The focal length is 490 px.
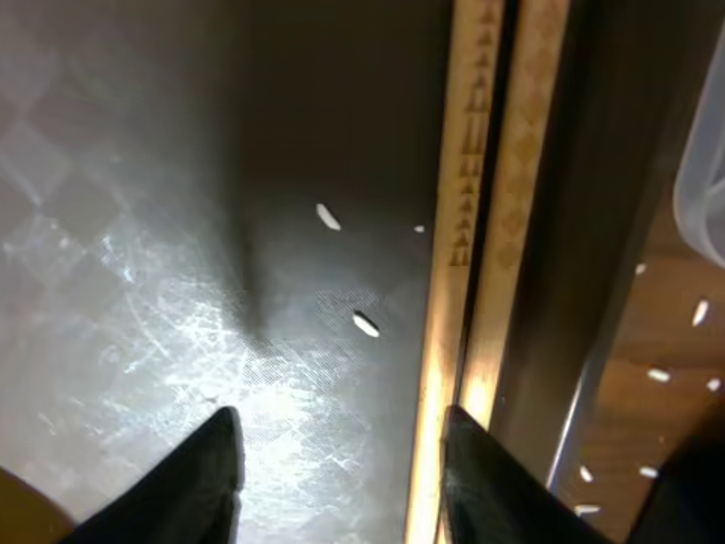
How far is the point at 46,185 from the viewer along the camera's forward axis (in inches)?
3.60

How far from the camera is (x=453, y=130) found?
9.2 centimetres

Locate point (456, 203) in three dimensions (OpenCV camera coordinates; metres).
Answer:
(0.018, -0.013, 0.096)

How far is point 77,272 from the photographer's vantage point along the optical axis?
0.324 feet

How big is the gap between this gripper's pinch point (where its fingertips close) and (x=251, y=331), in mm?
31

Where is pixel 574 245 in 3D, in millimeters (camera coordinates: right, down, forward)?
(46, -6, 108)

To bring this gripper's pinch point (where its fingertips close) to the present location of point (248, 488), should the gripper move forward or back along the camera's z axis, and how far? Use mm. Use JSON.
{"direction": "forward", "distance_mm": 30}

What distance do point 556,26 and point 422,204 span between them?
39 millimetres

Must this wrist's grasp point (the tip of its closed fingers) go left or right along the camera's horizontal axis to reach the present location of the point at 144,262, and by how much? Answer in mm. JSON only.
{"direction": "left", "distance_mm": 40}

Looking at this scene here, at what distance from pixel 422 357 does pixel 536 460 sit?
0.158 ft

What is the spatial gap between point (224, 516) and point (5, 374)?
0.06 meters

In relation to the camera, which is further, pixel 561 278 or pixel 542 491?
pixel 561 278

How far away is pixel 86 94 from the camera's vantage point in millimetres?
86

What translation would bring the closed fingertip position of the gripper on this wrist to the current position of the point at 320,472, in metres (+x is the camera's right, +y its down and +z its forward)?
(-0.005, 0.017, 0.030)

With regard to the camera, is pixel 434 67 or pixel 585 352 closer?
pixel 434 67

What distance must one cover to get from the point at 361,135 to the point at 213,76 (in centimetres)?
2.9

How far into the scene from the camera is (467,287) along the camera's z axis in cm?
10.5

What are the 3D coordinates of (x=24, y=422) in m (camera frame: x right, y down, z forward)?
(-0.080, 0.036, 0.111)

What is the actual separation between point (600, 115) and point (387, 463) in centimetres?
9.3

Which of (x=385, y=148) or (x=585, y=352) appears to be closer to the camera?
(x=385, y=148)

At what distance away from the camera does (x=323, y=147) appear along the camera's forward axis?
0.309ft

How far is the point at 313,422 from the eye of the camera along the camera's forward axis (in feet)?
0.39

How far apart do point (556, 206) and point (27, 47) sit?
105 millimetres

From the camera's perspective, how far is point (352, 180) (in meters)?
0.10

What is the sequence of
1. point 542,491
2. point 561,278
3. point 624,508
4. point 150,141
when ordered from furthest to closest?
point 624,508, point 561,278, point 150,141, point 542,491

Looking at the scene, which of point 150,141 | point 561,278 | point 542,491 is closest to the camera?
point 542,491

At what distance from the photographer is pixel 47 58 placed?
83 mm
